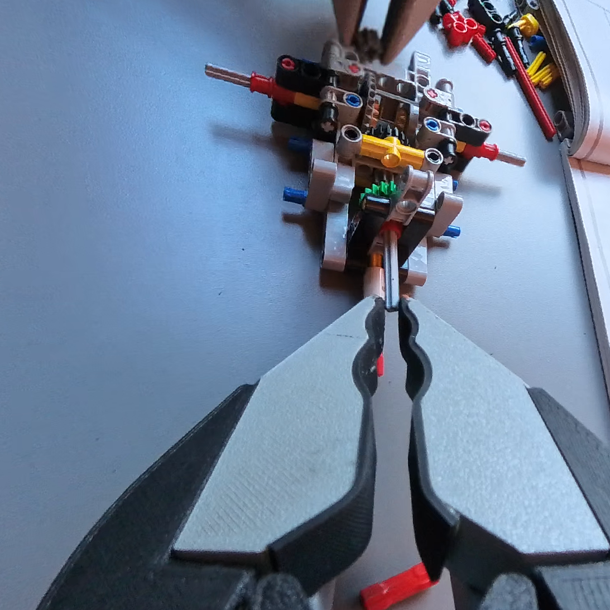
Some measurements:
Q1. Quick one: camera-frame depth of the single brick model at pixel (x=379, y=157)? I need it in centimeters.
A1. 16.7 cm

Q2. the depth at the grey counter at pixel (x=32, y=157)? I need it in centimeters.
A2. 17.9 cm

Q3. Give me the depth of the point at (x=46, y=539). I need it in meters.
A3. 0.131 m

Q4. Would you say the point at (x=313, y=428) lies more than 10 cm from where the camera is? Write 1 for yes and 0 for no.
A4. 0

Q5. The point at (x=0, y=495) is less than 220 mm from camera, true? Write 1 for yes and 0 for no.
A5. 1

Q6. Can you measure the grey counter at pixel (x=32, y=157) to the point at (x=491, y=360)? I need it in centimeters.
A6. 16.6 cm

